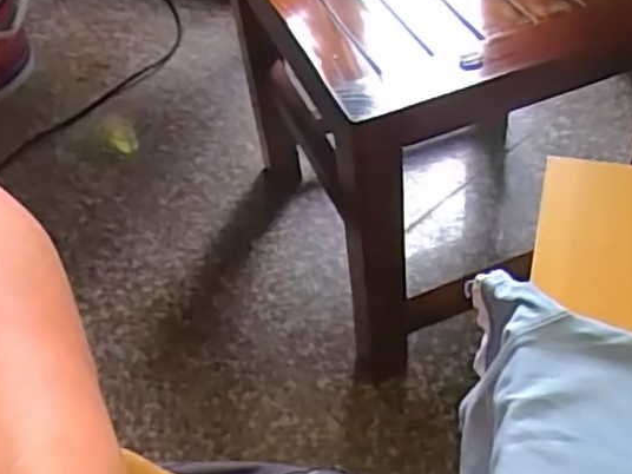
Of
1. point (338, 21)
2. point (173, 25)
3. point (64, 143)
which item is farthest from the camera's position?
point (173, 25)

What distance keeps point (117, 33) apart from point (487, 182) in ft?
2.924

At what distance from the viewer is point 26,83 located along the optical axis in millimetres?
1476

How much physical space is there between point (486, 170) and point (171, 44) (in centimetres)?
75.2

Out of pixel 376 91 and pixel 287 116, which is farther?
pixel 287 116

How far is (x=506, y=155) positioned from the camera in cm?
113.8

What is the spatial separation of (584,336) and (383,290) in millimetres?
605

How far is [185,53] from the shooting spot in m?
1.502

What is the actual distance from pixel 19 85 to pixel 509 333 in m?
1.372

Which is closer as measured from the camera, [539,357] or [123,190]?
[539,357]

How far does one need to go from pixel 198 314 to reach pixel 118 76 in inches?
25.35

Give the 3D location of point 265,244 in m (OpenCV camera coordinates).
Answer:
(-0.072, 0.010, 1.084)

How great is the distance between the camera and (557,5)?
700mm

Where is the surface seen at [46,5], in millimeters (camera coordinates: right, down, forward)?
(-632, -545, 1748)

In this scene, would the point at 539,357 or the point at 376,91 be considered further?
the point at 376,91

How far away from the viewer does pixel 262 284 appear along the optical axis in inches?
40.85

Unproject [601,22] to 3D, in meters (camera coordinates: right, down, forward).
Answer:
(0.261, -0.196, 0.676)

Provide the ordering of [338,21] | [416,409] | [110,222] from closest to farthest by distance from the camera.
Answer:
[338,21]
[416,409]
[110,222]

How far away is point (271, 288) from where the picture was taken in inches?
40.75

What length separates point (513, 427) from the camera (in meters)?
0.271

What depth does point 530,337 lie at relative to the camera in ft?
0.961

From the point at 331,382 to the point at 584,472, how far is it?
2.220 feet

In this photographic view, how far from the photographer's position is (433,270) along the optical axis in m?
1.019
